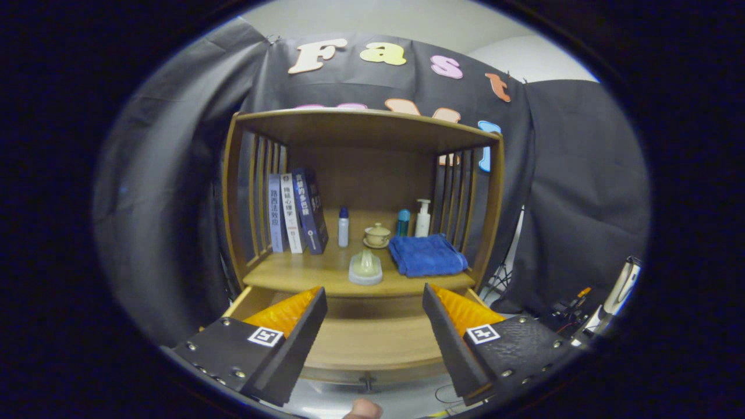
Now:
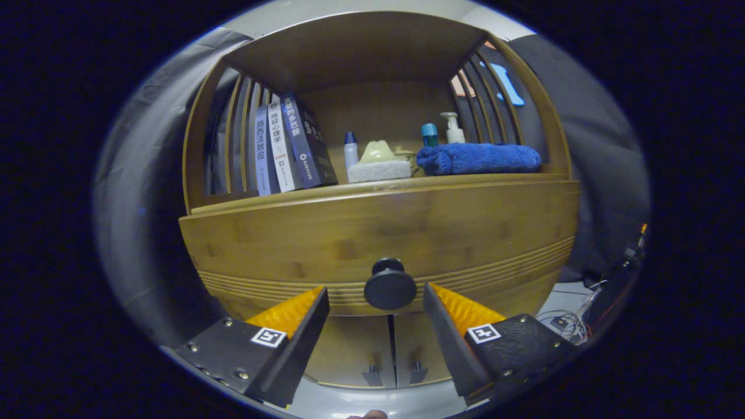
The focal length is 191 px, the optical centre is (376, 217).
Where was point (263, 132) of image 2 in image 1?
[277, 202]
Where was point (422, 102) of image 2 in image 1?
[407, 177]
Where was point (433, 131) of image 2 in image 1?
[407, 217]
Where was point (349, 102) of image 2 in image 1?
[347, 168]
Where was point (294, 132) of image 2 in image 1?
[304, 212]
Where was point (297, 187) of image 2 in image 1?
[303, 251]
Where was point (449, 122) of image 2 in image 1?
[421, 207]
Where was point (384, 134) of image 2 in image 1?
[370, 201]
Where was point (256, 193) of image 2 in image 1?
[271, 250]
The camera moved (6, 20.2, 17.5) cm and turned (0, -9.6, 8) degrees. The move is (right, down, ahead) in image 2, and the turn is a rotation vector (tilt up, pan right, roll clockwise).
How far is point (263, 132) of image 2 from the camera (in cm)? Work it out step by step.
In image 1: (277, 202)
Lens distortion: too large to triangulate
Depth ≈ 32.6 cm
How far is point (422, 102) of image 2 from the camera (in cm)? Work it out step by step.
In image 1: (407, 177)
Lens distortion: too large to triangulate
Depth ≈ 45.6 cm
